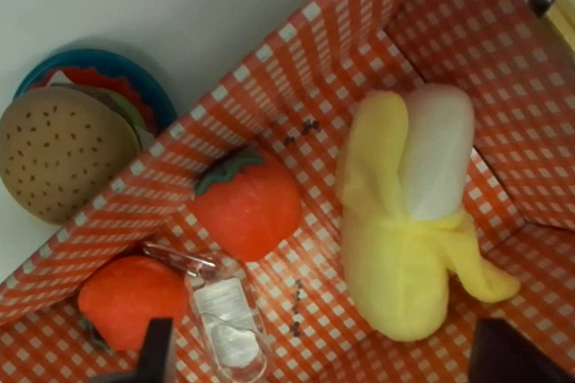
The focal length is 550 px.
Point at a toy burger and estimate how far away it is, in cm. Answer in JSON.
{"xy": [88, 113], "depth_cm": 24.3}
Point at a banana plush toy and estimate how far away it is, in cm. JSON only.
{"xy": [410, 242], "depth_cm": 24.2}
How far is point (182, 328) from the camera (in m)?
0.327
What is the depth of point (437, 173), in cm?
23.0
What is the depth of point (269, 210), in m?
0.261
